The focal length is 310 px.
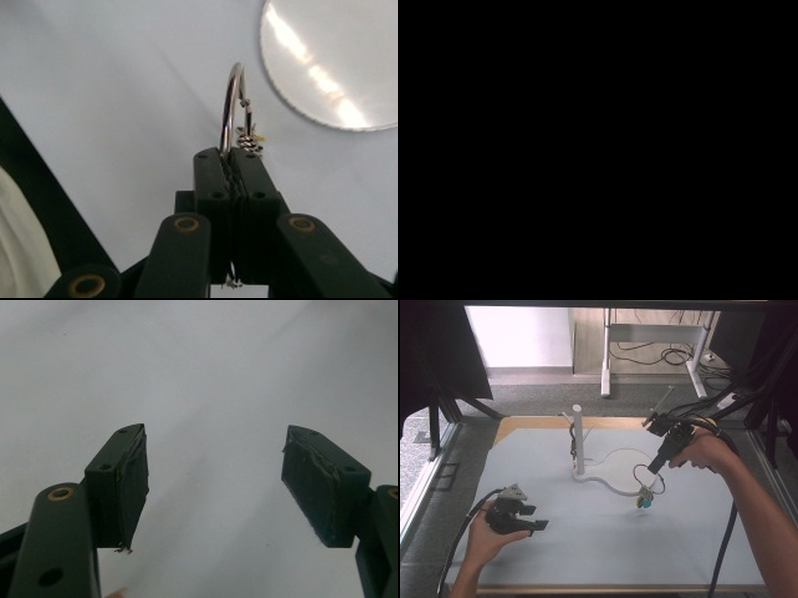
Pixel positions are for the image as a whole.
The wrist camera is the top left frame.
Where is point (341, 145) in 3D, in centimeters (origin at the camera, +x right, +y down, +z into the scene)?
(12.5, -0.3, 27.5)

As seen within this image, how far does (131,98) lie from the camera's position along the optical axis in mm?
314

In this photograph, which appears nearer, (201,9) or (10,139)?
(201,9)

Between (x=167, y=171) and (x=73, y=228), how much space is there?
18.9 cm

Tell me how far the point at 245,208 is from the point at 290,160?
21.4 cm

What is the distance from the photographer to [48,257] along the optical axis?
16.01 inches

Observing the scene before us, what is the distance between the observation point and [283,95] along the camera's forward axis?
27.0cm

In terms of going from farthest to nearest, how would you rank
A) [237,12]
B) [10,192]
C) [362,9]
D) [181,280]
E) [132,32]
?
[10,192] > [132,32] > [237,12] > [362,9] > [181,280]

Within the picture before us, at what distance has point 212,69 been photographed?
0.967 ft

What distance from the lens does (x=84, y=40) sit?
0.321 meters

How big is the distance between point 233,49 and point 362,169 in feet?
0.518

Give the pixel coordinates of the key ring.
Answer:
(232, 109)

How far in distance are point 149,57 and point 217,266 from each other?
0.259m

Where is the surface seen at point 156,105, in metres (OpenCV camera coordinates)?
(-0.042, -0.043, 0.309)

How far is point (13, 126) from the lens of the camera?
414 millimetres

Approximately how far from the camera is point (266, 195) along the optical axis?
0.084 m

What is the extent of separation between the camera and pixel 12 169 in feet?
1.365

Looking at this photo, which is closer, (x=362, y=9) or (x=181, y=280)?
(x=181, y=280)
